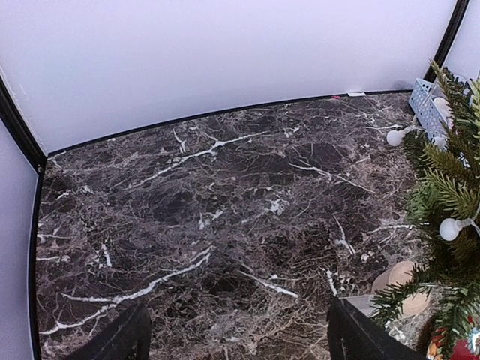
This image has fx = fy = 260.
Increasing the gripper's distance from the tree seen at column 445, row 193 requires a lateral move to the left.
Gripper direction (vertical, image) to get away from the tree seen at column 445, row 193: down.
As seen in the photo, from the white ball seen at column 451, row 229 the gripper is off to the left.
